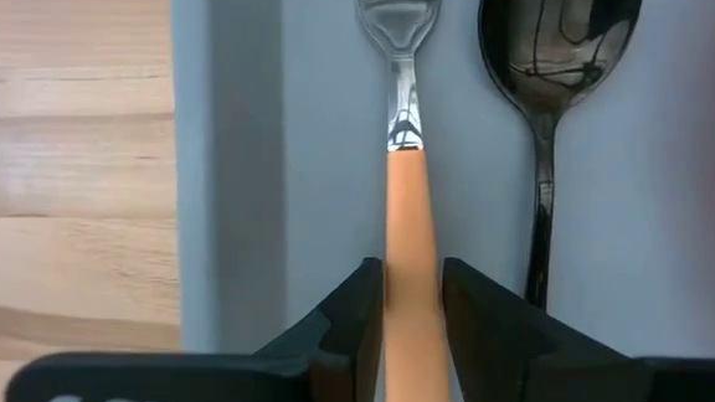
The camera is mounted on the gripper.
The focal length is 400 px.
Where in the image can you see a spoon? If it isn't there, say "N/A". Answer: (x=549, y=119)
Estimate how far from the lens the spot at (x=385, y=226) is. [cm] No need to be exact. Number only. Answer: 12
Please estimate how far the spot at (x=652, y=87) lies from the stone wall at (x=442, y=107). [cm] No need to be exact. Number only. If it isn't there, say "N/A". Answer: N/A
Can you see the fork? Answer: yes
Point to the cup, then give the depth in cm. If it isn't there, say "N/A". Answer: N/A
